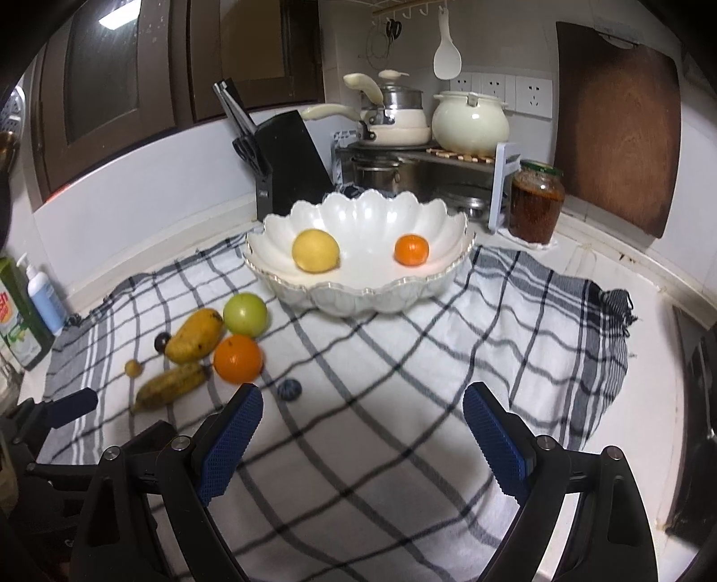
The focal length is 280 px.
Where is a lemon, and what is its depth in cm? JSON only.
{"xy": [315, 250], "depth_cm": 32.9}
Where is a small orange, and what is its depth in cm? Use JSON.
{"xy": [411, 250], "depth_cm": 34.0}
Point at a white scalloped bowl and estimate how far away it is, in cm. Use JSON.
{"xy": [430, 282], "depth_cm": 24.5}
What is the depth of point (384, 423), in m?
0.200
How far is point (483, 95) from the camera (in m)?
0.347
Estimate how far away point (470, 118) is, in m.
0.384
